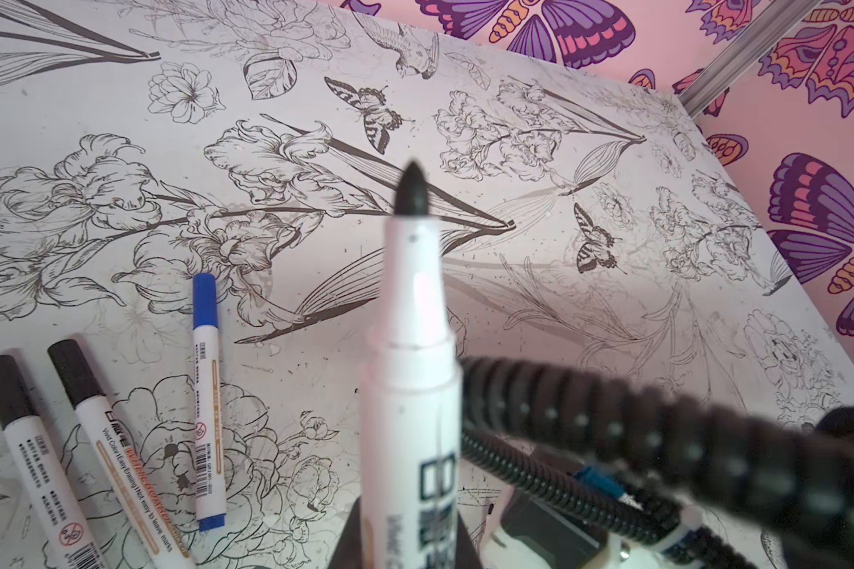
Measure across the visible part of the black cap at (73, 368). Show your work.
Physical size ≈ 3.4 cm
Edges: (61, 341), (87, 398)
Size in pixels = √((87 − 61)² + (398 − 341)²) = 63 px
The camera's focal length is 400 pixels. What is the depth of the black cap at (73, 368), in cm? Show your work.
Distance from the camera = focal length × physical size ÷ size in pixels = 400 × 3.4 ÷ 63 = 21.6 cm
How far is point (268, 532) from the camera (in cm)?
21.3
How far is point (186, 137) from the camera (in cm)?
30.5
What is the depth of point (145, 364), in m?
0.228
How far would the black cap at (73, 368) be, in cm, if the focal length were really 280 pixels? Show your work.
Distance from the camera = focal length × physical size ÷ size in pixels = 280 × 3.4 ÷ 63 = 15.1 cm
